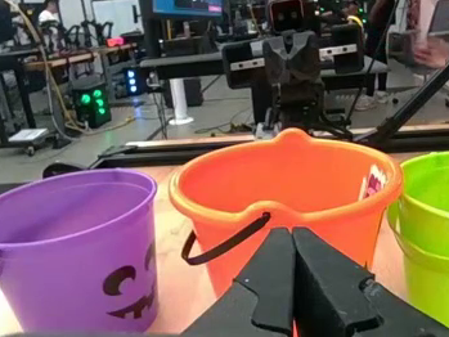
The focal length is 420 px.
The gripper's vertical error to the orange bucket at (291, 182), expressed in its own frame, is 0.078 meters down.
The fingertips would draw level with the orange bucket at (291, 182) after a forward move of 0.270 meters.
